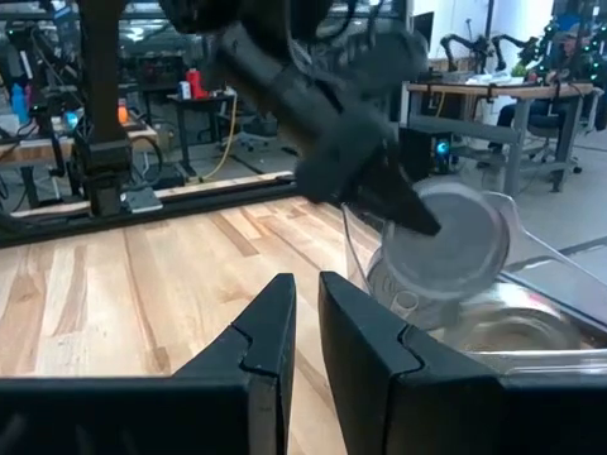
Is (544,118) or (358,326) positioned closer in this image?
(358,326)

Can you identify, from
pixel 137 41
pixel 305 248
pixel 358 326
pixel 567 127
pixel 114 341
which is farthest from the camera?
pixel 137 41

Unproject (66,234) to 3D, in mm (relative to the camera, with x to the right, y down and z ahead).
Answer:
(-376, 11, 627)

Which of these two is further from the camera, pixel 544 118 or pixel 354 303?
pixel 544 118

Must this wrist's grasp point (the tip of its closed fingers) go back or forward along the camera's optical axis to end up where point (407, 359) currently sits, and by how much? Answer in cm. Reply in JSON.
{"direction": "back", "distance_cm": 4.6}

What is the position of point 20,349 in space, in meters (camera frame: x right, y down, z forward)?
(-0.266, 0.115, 0.368)

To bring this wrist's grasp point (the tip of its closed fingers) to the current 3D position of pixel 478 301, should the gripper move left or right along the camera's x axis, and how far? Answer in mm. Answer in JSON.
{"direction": "right", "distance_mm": 118}

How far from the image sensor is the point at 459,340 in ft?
0.956

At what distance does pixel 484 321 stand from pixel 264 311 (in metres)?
0.252

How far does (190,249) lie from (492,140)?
3.403 metres

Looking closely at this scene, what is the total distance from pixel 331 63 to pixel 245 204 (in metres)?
0.481

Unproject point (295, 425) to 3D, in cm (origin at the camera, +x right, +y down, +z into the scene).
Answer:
(-0.6, 14.2, 29.5)

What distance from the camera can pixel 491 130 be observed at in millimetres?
3425

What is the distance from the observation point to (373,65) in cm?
29.5

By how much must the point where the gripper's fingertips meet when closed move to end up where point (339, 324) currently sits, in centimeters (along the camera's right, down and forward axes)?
(0.4, 0.2, -2.5)

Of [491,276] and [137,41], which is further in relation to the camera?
[137,41]

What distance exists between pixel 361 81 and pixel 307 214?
1.338 feet

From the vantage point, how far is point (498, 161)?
3619 millimetres

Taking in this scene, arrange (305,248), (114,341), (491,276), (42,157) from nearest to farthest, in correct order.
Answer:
(491,276) < (114,341) < (305,248) < (42,157)

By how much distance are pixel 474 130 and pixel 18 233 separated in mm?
3550

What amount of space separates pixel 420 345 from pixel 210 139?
15.165 ft

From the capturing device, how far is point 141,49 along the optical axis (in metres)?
3.908

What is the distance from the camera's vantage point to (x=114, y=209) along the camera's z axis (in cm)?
65.8

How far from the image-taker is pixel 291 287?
0.095m

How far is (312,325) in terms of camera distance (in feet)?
1.333

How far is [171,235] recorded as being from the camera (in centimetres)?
62.5

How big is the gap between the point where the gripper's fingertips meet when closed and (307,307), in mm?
332
